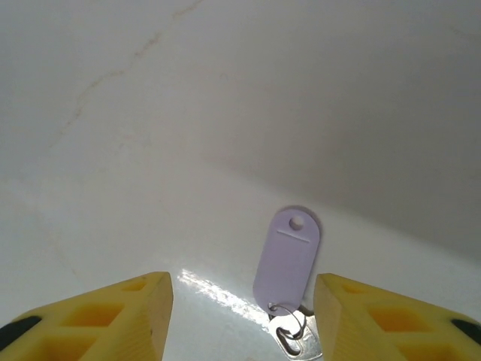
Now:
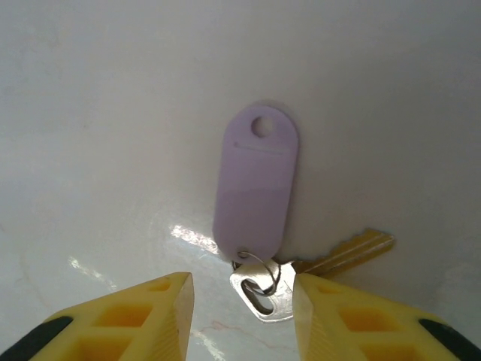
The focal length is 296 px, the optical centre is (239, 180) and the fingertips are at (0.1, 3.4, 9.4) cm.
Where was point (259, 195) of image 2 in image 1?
[291, 265]
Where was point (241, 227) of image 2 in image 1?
[276, 287]
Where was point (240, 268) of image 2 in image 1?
[274, 319]
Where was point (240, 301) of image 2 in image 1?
[274, 344]
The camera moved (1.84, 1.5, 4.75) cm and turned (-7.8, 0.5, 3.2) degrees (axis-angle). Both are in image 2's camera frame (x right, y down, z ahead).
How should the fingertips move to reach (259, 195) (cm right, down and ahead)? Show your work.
Match in image 1: (291, 265)
Lens distortion: small
Without the rotation = (291, 265) rotated by (7.8, -0.5, -3.2) degrees = (290, 220)
Disparity in x = 290 - 259 = 31 px
Pixels from centre = 290 - 239 = 51 px
Depth = (focal length * move right - pixels from centre * move ahead) / disparity = (296 * 1.84 - 51 * 4.75) / 31 = (544.64 - 242.25) / 31 = 302.39 / 31 = 9.8 cm
Right of the camera = (x - centre x) * depth / focal length = (259 - 239) * 9.8 / 296 = 0.7 cm
Down from the camera = (y - centre y) * depth / focal length = (195 - 180) * 9.8 / 296 = 0.5 cm
Offset = (right, down, depth) - fingertips = (0.7, 0.5, 9.8) - (0.1, 3.4, 9.4) = (0.6, -2.9, 0.4) cm
Is that point where the fingertips would close? no
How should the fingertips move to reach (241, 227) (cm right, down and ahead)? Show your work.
Match in image 1: (276, 287)
Lens distortion: small
Without the rotation = (276, 287) rotated by (7.8, -0.5, -3.2) degrees = (277, 241)
Disparity in x = 277 - 241 = 36 px
Pixels from centre = 277 - 239 = 38 px
Depth = (focal length * move right - pixels from centre * move ahead) / disparity = (296 * 1.84 - 38 * 4.75) / 36 = (544.64 - 180.5) / 36 = 364.14 / 36 = 10.1 cm
Right of the camera = (x - centre x) * depth / focal length = (241 - 239) * 10.1 / 296 = 0.1 cm
Down from the camera = (y - centre y) * depth / focal length = (227 - 180) * 10.1 / 296 = 1.6 cm
Offset = (right, down, depth) - fingertips = (0.1, 1.6, 10.1) - (0.1, 3.4, 9.4) = (0.0, -1.8, 0.7) cm
Is that point where the fingertips would close? maybe
